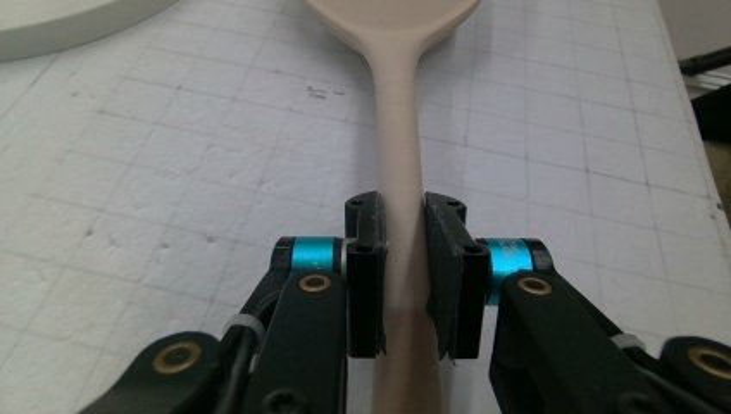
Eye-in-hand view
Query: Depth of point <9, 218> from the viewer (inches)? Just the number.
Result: 4.8
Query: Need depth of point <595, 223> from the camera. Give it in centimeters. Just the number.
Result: 13.4
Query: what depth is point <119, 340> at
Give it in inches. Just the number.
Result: 4.2
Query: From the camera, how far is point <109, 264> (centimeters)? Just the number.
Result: 11.6
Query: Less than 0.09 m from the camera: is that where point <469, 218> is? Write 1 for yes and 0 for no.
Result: 0
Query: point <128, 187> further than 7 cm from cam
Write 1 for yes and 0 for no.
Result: 1
